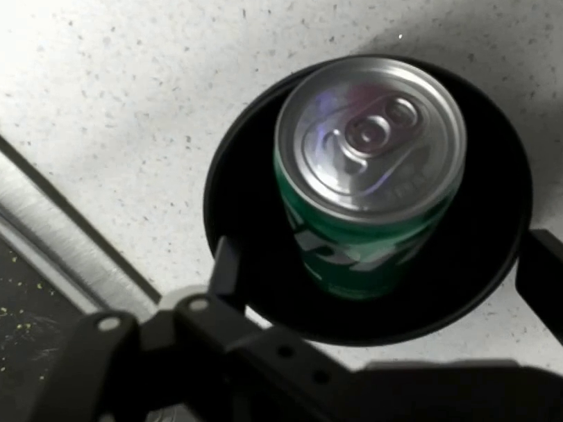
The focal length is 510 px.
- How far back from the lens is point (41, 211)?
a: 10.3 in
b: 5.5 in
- a
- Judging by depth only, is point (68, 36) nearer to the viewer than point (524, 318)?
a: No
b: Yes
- b
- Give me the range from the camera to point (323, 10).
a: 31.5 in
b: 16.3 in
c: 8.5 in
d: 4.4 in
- c
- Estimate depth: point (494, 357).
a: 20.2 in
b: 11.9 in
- b
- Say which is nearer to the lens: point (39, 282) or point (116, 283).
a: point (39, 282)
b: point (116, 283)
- b
